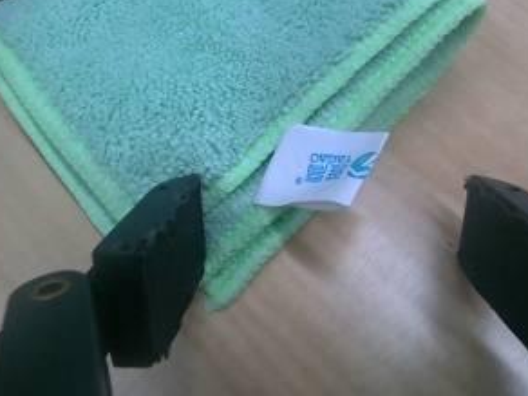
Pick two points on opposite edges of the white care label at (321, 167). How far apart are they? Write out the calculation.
Real span ~ 1.8 cm
Edge pixels: (318, 208), (325, 128)
Apparent span = sqrt((325 - 318)**2 + (208 - 128)**2) = 80 px
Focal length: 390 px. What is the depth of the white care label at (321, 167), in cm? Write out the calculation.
Depth = focal length * real span / apparent span = 390 * 1.8 / 80 = 8.8 cm
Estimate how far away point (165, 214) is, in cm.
7.2
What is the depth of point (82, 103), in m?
0.100
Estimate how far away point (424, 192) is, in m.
0.113
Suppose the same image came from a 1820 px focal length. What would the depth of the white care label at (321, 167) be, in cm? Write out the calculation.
Depth = focal length * real span / apparent span = 1820 * 1.8 / 80 = 41.0 cm
